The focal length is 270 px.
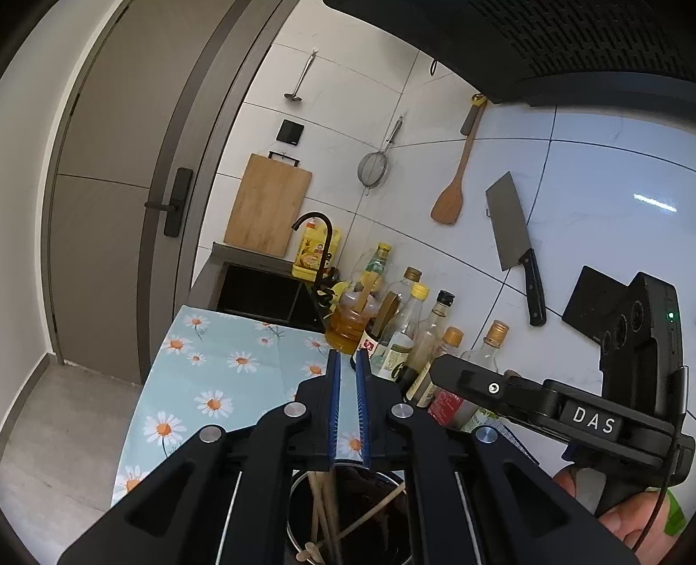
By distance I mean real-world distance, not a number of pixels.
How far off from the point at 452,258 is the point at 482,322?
0.559 feet

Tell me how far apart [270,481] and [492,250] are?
52.9cm

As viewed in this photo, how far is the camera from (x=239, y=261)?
1.00 m

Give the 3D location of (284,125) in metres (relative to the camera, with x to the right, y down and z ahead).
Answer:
(-0.248, -0.613, 0.913)

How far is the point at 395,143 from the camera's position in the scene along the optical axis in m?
0.94

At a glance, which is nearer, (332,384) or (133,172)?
(332,384)

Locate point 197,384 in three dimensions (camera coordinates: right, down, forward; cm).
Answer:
(-24.9, 16.8, 38.0)

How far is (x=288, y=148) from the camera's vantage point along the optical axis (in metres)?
0.96

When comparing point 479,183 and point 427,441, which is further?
point 479,183

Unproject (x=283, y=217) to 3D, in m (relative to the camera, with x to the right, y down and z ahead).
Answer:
(-0.255, -0.259, 1.040)

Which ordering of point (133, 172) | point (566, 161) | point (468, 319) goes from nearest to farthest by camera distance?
point (566, 161) < point (468, 319) < point (133, 172)

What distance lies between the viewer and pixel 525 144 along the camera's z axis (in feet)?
1.36

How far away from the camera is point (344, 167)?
1.05m

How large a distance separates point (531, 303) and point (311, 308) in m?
0.70

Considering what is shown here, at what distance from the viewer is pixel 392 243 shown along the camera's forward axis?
822 mm

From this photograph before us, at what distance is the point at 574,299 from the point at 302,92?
109.8 centimetres

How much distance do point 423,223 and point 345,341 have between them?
1.215 feet

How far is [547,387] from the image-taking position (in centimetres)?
8.2

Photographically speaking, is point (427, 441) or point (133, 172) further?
point (133, 172)

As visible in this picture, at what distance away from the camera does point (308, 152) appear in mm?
986

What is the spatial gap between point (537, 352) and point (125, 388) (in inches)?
69.06

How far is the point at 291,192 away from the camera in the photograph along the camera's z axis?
1.02 m

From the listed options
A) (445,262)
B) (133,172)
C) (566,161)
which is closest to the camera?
(566,161)
